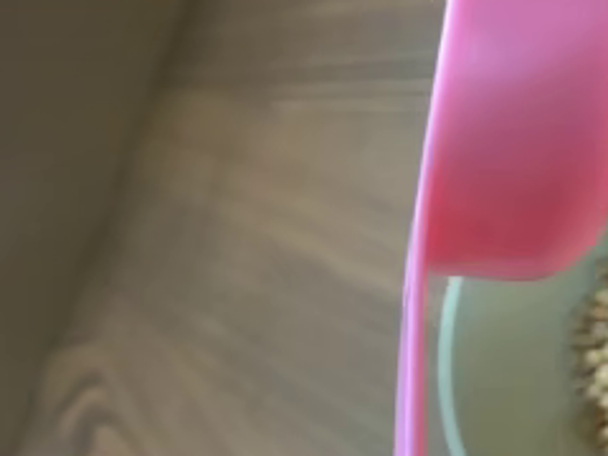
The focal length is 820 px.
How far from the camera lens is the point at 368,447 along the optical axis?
0.46 m

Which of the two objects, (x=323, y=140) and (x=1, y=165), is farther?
(x=1, y=165)

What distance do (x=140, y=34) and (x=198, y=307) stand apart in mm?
369

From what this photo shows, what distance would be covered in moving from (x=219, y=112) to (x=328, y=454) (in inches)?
15.47

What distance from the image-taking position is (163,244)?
31.24 inches

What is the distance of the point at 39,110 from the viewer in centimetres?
89.7

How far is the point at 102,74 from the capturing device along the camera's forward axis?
0.92 metres

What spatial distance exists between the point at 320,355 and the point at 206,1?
0.52 metres

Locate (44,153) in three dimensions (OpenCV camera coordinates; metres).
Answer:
(-0.266, -0.077, 0.910)

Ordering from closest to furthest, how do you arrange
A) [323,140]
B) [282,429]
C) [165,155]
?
[282,429] → [323,140] → [165,155]

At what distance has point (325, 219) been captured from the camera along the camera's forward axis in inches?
22.35

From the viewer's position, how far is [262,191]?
66.1 cm

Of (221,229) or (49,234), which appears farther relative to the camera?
(49,234)

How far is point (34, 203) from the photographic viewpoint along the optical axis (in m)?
0.92

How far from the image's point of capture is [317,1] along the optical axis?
68.5cm

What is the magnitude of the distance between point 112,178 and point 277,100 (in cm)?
31.8

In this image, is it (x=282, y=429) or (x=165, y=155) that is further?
(x=165, y=155)

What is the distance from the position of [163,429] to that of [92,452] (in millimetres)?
140

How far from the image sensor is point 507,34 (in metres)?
0.11

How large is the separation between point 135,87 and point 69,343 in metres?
0.29

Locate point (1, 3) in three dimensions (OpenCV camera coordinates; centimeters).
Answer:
(-29.0, -21.8, 86.0)

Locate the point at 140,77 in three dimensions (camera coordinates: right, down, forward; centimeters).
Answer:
(-17.2, -16.3, 93.2)

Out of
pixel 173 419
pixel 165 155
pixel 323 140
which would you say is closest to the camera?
pixel 323 140
